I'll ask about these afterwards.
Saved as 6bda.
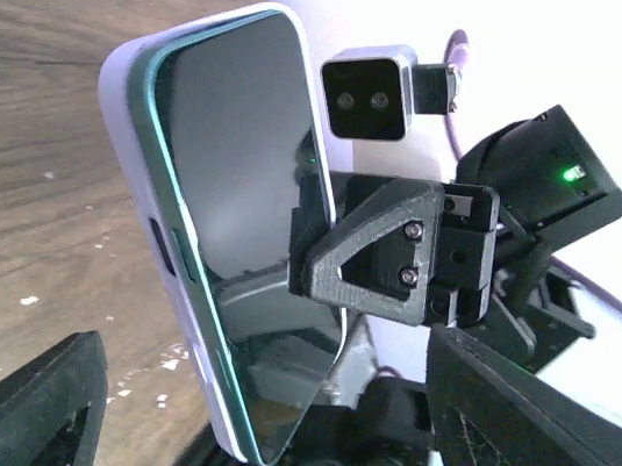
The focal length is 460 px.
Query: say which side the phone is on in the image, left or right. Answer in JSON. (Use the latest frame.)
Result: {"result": "left"}
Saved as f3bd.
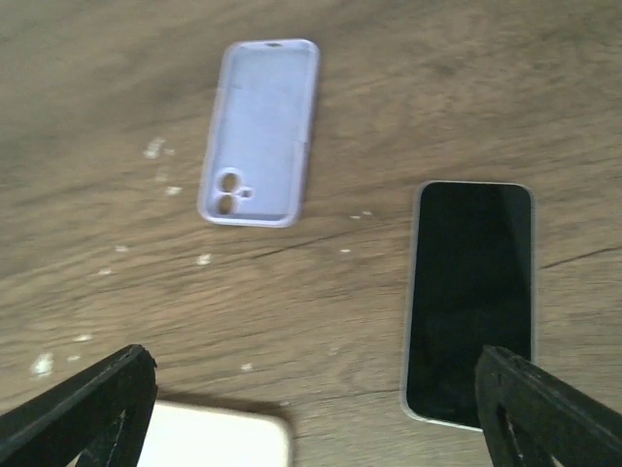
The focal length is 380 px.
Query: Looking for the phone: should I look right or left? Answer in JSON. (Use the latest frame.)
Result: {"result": "right"}
